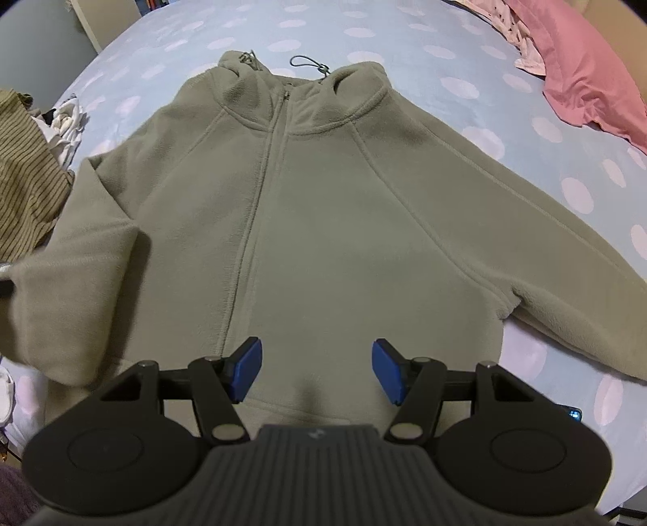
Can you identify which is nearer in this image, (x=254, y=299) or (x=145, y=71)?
(x=254, y=299)

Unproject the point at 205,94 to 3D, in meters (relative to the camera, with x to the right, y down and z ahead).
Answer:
(-0.143, -0.221, 0.310)

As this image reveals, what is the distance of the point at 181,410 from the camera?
0.215 metres

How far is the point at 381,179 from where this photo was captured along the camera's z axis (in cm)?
31.1

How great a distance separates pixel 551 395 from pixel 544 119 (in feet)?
1.553

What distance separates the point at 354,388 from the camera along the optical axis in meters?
0.244

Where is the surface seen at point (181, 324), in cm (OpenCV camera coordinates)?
(-13.7, 5.0, 27.4)

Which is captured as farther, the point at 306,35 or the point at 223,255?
the point at 306,35

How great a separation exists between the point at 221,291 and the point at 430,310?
194 mm

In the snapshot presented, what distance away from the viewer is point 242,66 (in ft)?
0.974

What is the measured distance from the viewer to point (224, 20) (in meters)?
0.621

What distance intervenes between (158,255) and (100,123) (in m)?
0.463

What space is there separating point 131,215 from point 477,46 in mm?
782

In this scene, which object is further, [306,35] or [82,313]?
[306,35]

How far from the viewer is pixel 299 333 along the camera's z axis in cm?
26.4

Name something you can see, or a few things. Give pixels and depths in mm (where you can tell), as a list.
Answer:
- pale blue sheet (465, 52): 479 mm
- striped olive garment (24, 181)
- olive-green fleece zip jacket (324, 222): 296 mm

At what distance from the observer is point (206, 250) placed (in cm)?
29.4

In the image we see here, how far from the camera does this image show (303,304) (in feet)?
0.891
